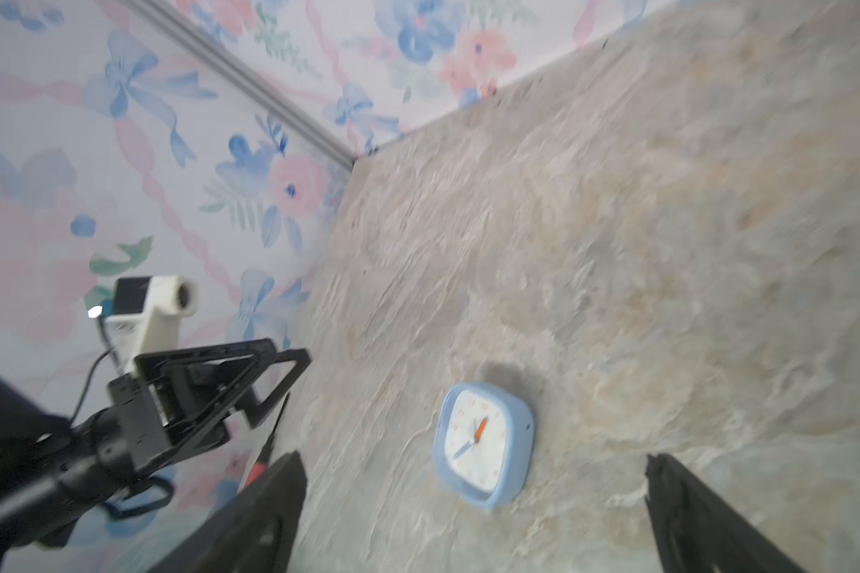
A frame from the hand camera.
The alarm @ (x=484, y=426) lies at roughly 33.5 cm from the camera.
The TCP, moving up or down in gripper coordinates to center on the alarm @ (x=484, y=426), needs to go 18.4 cm down.
